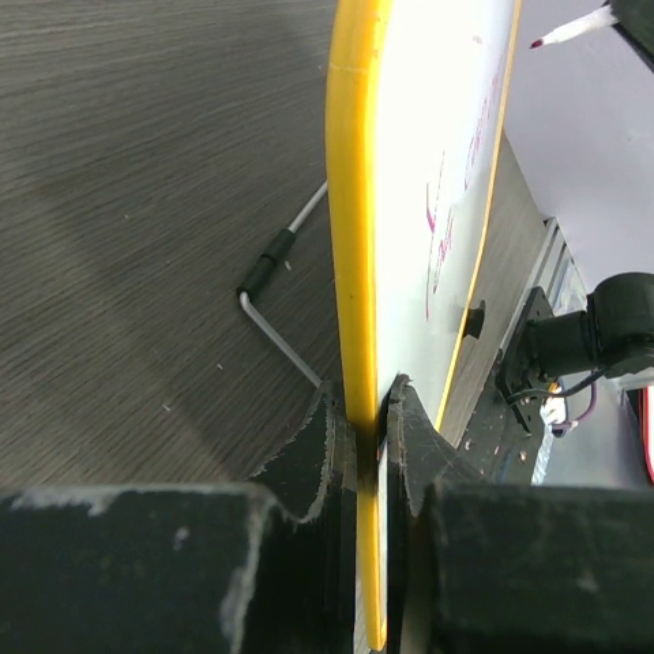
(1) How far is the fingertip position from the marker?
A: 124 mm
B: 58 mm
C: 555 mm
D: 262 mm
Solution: D
